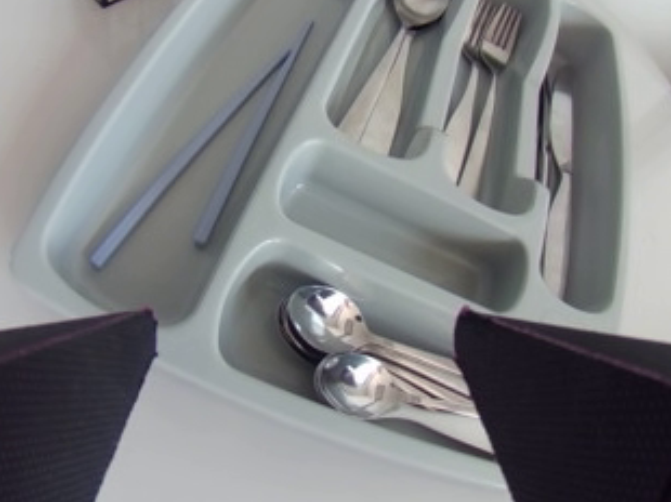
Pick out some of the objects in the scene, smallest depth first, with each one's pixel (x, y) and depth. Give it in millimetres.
1. silver spoon: [358, 386], 207 mm
2. silver spoon: [325, 319], 213 mm
3. blue chopstick: [107, 247], 216 mm
4. blue chopstick: [202, 234], 232 mm
5. silver fork: [457, 128], 304 mm
6. silver knife: [559, 135], 333 mm
7. silver fork: [498, 37], 355 mm

